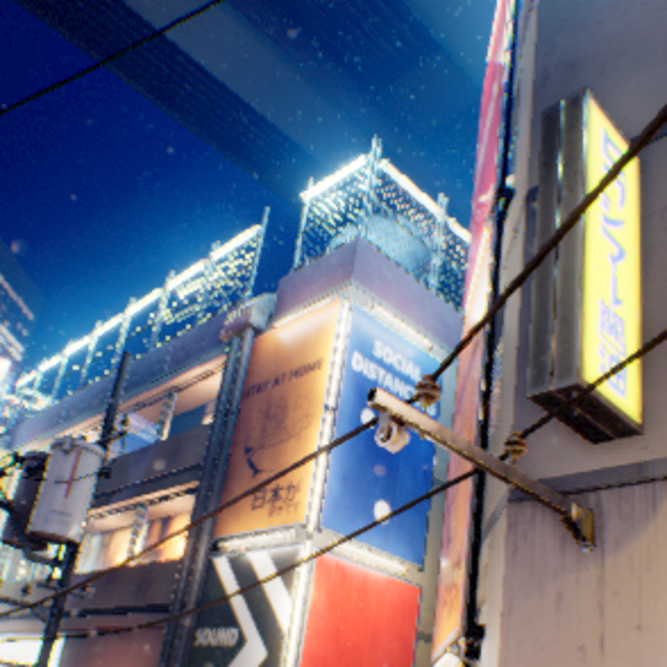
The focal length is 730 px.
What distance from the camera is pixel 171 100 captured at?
1211 inches

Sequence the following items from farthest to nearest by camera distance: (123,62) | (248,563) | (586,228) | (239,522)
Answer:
(123,62), (239,522), (248,563), (586,228)

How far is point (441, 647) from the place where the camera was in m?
6.98

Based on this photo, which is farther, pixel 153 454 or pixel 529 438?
pixel 153 454

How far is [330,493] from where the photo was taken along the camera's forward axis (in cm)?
1186

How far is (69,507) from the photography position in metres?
11.2

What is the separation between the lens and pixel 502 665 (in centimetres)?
493

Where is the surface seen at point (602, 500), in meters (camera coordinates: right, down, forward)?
(1.93, 1.22, 5.02)

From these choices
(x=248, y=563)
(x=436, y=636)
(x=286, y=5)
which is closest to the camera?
(x=436, y=636)

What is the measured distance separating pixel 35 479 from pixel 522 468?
9506 mm

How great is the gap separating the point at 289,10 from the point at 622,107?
21.6 meters

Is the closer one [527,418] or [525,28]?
[527,418]

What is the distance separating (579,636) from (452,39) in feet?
74.2

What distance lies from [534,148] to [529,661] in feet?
16.0

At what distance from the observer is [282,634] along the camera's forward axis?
10.5 metres

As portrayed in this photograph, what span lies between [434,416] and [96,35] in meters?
21.3

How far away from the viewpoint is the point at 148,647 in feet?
45.7

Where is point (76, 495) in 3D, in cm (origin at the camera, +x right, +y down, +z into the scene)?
(-409, 265, 1135)

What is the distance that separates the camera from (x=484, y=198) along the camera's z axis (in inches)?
363

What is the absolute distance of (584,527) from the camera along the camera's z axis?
4.87m

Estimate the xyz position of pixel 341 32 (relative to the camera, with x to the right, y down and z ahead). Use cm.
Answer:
(32, -968, 2669)

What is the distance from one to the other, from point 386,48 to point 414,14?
297cm
